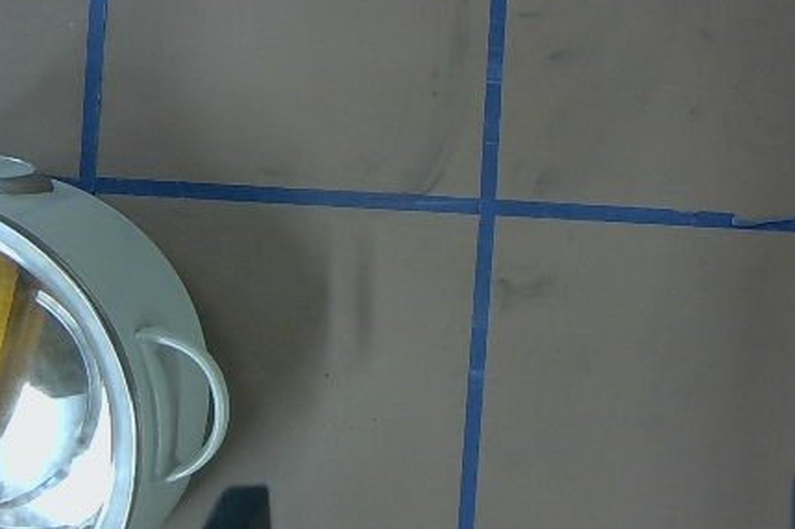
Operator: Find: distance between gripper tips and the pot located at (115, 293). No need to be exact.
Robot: The gap is 0.31 m.
